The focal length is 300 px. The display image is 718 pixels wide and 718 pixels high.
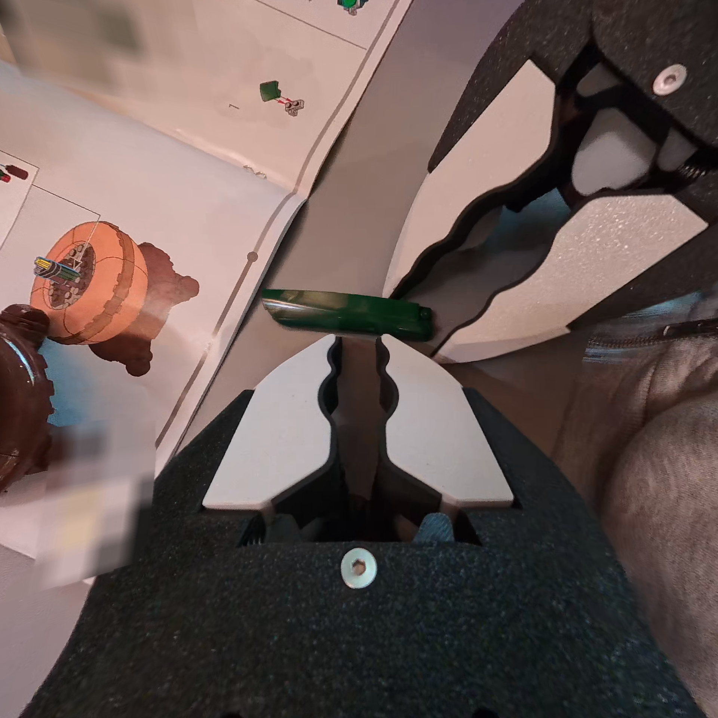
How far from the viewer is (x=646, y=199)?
0.084 meters

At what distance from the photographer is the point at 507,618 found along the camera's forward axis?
0.044m

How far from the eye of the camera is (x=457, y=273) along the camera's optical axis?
157 mm

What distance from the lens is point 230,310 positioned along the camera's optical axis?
144 millimetres

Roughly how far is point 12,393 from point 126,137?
0.435ft

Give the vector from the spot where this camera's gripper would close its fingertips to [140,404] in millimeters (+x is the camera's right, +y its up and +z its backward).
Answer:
(-99, -29, 8)

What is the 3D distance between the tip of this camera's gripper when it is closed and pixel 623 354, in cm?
13.3

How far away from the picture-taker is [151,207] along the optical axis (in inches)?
5.83

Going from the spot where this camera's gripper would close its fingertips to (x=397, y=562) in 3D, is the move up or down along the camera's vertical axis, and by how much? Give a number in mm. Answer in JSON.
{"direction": "down", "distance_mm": 43}

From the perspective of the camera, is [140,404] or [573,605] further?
[140,404]

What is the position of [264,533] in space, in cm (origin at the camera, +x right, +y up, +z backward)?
(-2.0, -3.7, -6.4)

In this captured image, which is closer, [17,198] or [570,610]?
[570,610]

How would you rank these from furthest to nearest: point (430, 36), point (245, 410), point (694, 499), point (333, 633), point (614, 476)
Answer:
point (430, 36) > point (614, 476) > point (694, 499) > point (245, 410) > point (333, 633)

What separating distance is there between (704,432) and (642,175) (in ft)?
0.317

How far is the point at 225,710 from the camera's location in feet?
0.121

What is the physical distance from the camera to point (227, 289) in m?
0.145

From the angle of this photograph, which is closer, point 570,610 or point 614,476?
point 570,610

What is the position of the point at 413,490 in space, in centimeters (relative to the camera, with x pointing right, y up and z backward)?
(1.2, -2.9, -6.8)

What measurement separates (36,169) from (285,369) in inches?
6.58

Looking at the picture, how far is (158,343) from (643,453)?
21.7 centimetres

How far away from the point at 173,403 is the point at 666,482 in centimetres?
20.5

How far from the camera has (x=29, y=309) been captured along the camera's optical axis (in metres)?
0.127

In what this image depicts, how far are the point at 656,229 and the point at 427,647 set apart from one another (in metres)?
0.115

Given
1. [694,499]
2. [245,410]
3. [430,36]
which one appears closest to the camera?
[245,410]

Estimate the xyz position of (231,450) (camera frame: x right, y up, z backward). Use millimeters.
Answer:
(-32, -23, -75)

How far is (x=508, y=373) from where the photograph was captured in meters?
0.152

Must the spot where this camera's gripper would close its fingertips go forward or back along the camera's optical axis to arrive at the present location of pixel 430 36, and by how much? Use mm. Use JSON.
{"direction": "forward", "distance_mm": 33}
